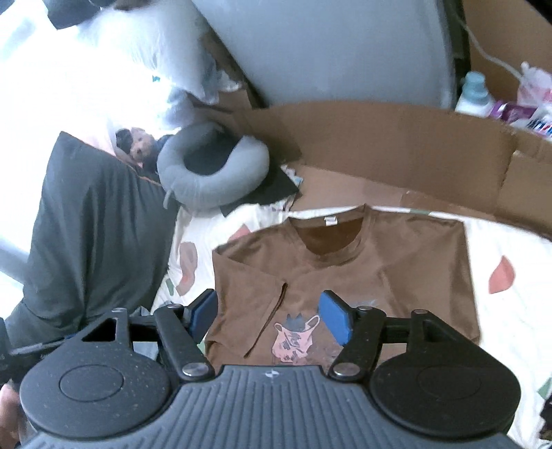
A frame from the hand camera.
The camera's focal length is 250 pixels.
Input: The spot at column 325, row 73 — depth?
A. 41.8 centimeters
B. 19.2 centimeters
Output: A. 41.8 centimeters
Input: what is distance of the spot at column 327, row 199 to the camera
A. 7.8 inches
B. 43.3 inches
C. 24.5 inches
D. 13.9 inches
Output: C. 24.5 inches
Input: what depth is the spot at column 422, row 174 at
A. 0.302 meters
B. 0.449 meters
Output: B. 0.449 meters
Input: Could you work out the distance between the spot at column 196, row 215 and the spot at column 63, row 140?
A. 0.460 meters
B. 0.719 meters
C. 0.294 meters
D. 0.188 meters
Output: A. 0.460 meters
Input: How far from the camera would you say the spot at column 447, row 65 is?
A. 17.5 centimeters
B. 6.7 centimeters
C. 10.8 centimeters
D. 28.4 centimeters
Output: D. 28.4 centimeters
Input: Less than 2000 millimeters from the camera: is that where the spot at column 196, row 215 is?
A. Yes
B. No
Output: A. Yes
